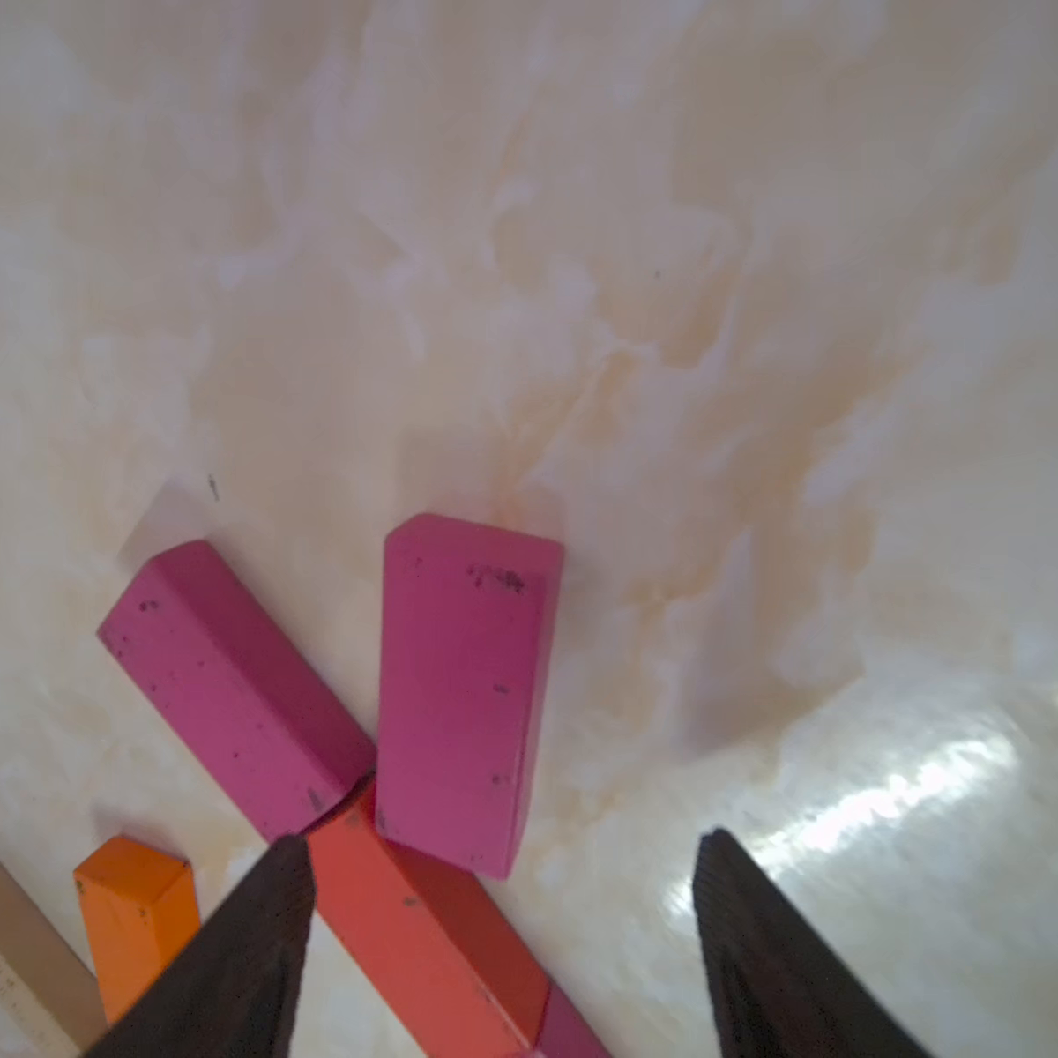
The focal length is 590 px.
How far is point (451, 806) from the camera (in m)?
0.113
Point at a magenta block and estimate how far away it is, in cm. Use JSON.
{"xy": [191, 633], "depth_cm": 12.3}
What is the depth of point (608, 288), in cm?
9.2
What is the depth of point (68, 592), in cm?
15.5
